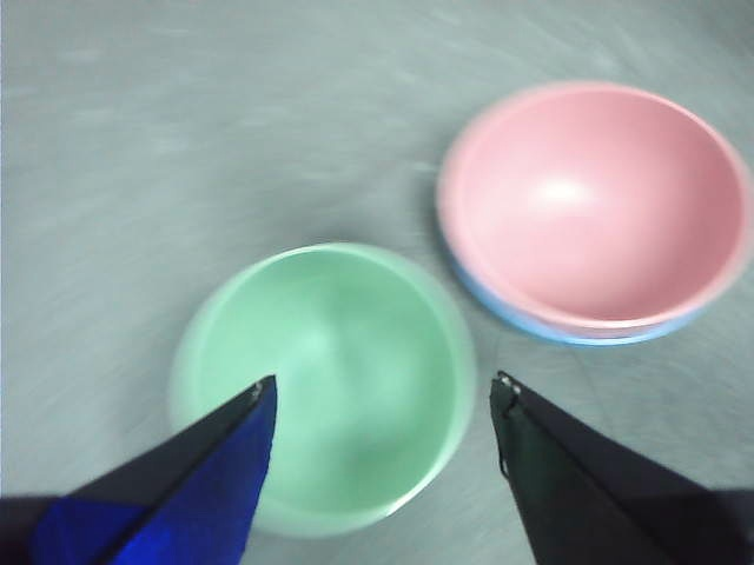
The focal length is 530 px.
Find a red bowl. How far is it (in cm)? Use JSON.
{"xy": [594, 206], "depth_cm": 36.2}
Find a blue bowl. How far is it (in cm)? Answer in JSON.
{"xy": [518, 320], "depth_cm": 31.5}
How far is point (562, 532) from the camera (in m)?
0.07
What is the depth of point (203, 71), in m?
0.47
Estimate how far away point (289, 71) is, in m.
0.46
